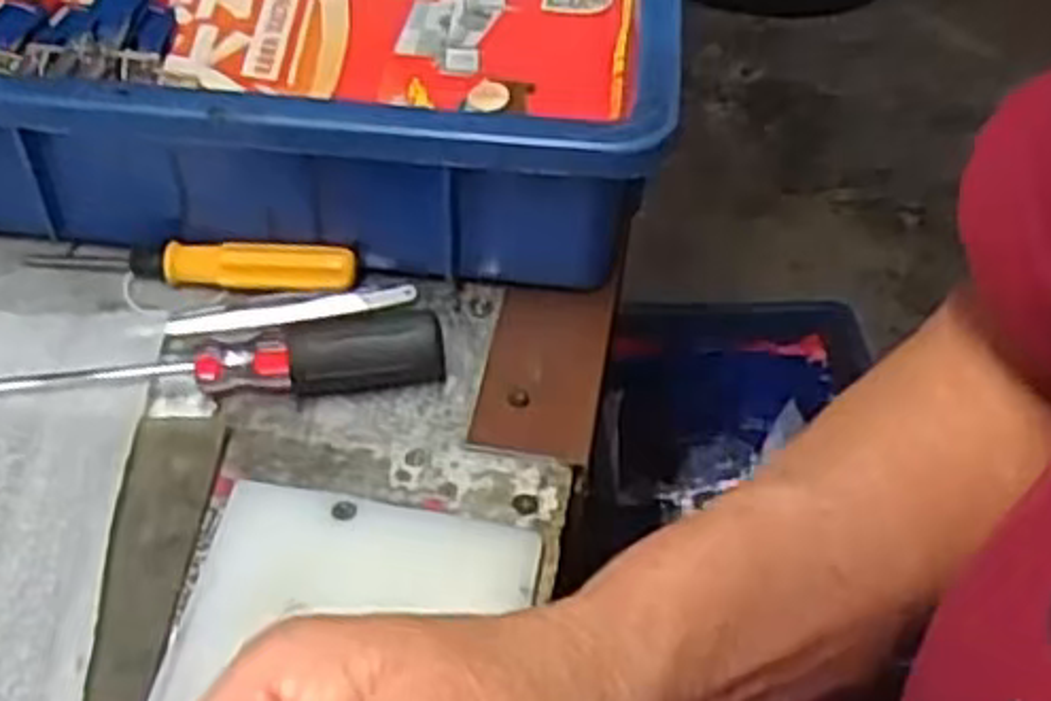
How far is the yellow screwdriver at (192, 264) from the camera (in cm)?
41.6
